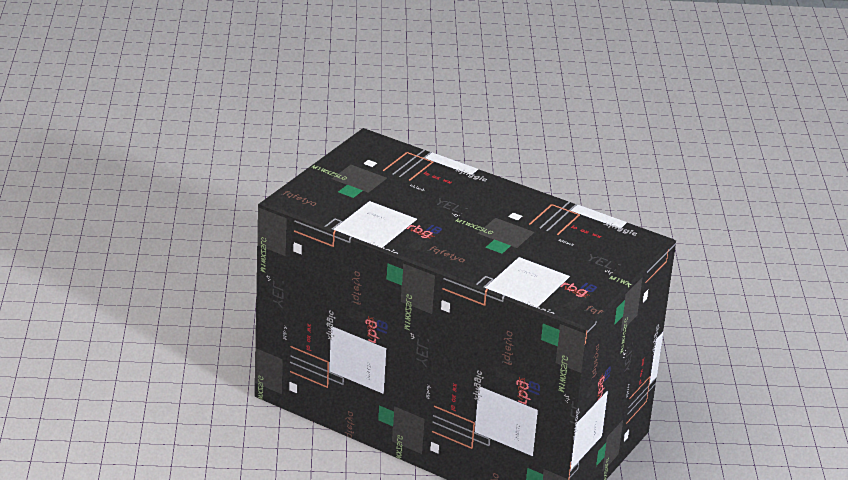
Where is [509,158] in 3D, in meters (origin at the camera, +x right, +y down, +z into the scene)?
(0.037, -0.035, 0.917)

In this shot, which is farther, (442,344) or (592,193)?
(592,193)

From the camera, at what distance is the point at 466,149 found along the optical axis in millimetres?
921

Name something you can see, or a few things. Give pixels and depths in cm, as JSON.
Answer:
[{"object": "box", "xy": [458, 315], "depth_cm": 69.3}]

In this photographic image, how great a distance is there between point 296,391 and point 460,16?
12.93 inches

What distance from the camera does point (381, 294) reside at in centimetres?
70.7

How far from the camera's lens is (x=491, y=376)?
27.45 inches

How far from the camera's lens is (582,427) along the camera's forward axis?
69.4 cm

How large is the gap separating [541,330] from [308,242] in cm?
8.9

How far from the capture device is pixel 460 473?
724mm

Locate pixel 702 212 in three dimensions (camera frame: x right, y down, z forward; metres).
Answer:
(0.116, -0.011, 0.889)

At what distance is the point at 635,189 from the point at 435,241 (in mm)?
216

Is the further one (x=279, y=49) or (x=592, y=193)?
(x=279, y=49)

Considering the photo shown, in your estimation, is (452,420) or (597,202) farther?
(597,202)

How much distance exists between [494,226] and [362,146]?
6.7 cm

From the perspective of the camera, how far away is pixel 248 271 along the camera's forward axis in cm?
83.2

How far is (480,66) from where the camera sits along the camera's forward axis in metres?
0.987

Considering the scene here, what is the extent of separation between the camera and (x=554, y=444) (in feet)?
2.282
